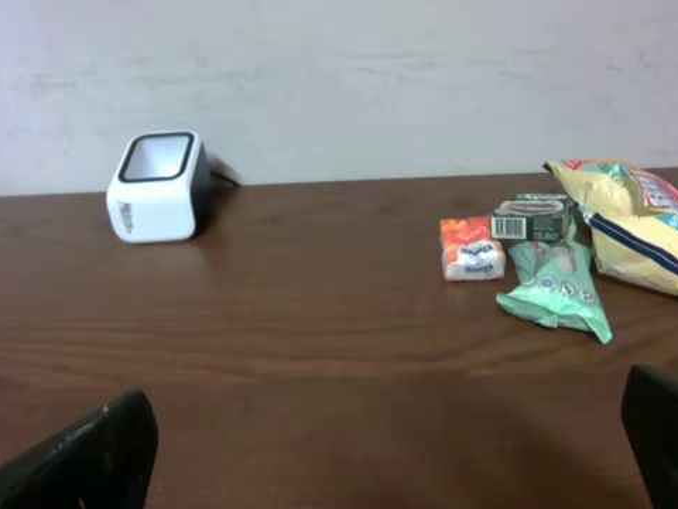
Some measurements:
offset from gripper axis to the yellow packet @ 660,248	right by 21.4 cm / down by 6.9 cm
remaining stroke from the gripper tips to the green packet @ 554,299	22.2 cm
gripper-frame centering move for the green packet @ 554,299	right by 13.0 cm / down by 10.0 cm
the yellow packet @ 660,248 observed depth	34.5 cm
